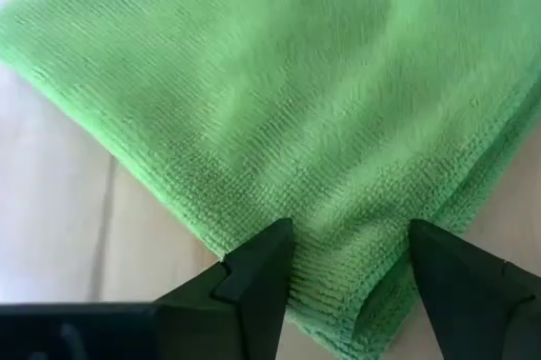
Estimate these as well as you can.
**Question:** How much should the hand move in the plane at right angles to the fingers to point right at the green towel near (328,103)?
**Answer:** left: 0.7 centimeters, up: 3.8 centimeters

**Question:** Along the gripper's axis, how far is the green towel ahead of the jaws?
**Answer:** 2.4 centimeters

